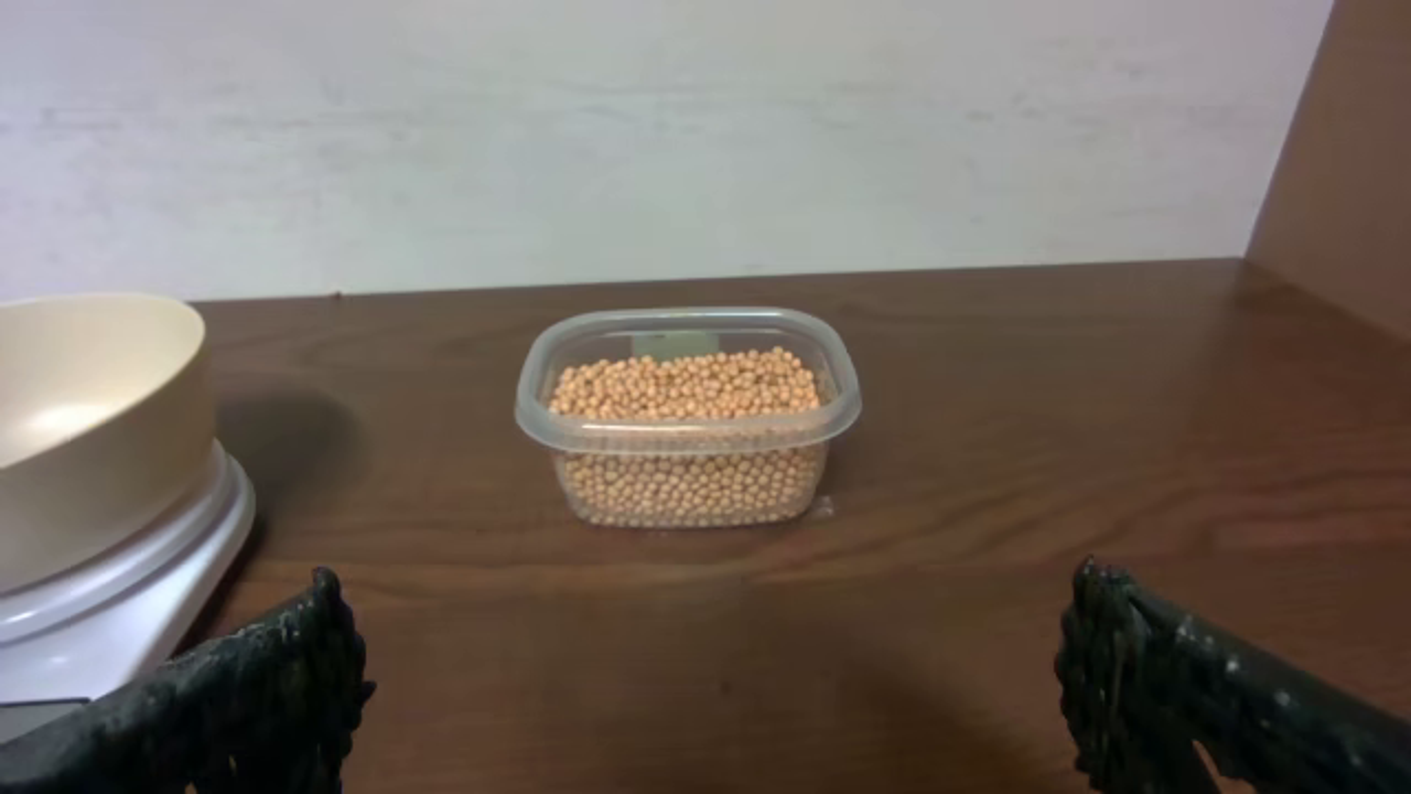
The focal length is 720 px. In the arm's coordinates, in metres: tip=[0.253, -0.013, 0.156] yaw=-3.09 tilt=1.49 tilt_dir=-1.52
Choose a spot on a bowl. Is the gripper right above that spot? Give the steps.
Bowl: at (71, 464)
Going straight down, the gripper lands: below the image
Gap right in the image ≈ -0.222 m
Gap up in the image ≈ 0.139 m
Image right, in the arm's axes = (cos(yaw), sin(yaw)) = (cos(-3.09), sin(-3.09)) = (-0.999, -0.052)
Image up, in the arm's axes = (-sin(yaw), cos(yaw)) = (0.052, -0.999)
Move = gap right × image right + gap up × image up = -0.222 × (-0.999, -0.052) + 0.139 × (0.052, -0.999) = (0.229, -0.127) m
Goal = tip + move = (0.253, -0.013) + (0.229, -0.127) = (0.482, -0.140) m
Distance to move = √(0.229² + (-0.127)²) = 0.262 m
Lined up (within 0.02 m)? 0.262 ≥ 0.02, so no
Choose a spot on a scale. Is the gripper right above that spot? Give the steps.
Scale: at (95, 625)
Going straight down, the gripper lands: below the image
Gap right in the image ≈ -0.240 m
Gap up in the image ≈ 0.131 m
Image right, in the arm's axes = (cos(yaw), sin(yaw)) = (cos(-3.09), sin(-3.09)) = (-0.999, -0.052)
Image up, in the arm's axes = (-sin(yaw), cos(yaw)) = (0.052, -0.999)
Move = gap right × image right + gap up × image up = -0.240 × (-0.999, -0.052) + 0.131 × (0.052, -0.999) = (0.247, -0.118) m
Goal = tip + move = (0.253, -0.013) + (0.247, -0.118) = (0.500, -0.131) m
Distance to move = √(0.247² + (-0.118)²) = 0.274 m
Lined up (within 0.02 m)? 0.274 ≥ 0.02, so no
